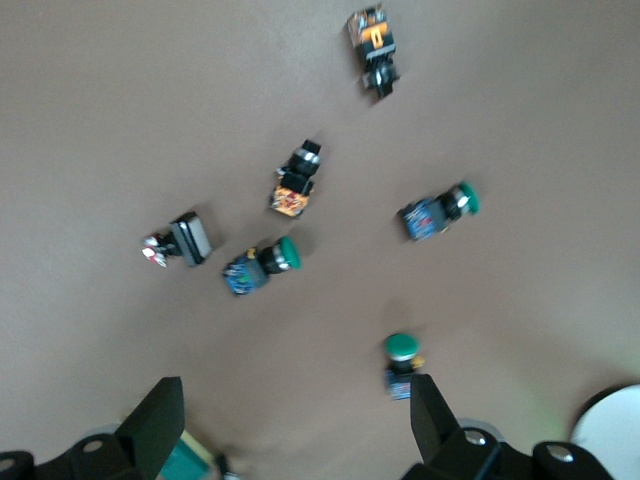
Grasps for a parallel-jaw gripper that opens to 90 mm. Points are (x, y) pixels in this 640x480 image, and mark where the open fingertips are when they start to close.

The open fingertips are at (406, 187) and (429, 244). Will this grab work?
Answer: Yes

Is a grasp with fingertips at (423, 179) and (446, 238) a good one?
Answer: Yes

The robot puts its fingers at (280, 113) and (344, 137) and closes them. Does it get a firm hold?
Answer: No

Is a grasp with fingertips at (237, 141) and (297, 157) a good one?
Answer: No

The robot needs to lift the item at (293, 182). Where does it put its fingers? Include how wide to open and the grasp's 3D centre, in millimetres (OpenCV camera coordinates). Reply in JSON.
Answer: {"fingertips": [[266, 169], [323, 184]], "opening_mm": 61, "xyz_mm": [-28, -67, 401]}

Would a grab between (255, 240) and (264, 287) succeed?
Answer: Yes

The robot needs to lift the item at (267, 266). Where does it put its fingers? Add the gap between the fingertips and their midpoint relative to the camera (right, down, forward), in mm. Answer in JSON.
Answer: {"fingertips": [[248, 239], [274, 282]], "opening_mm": 59, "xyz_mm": [-66, 22, 424]}

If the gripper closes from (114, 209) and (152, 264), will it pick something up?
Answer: No

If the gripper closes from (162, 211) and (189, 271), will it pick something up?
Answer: Yes

